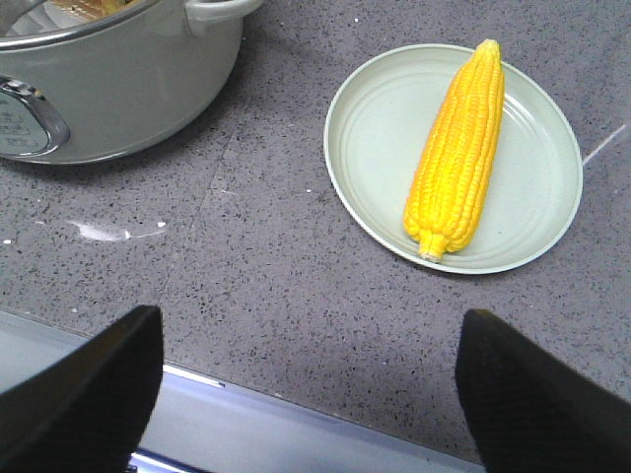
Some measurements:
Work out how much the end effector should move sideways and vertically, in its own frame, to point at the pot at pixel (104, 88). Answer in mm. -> 117 mm to the left / 42 mm up
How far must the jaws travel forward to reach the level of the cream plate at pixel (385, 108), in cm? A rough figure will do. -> 30 cm
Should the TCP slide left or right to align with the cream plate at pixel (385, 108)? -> Right
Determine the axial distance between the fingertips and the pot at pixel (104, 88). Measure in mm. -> 187 mm
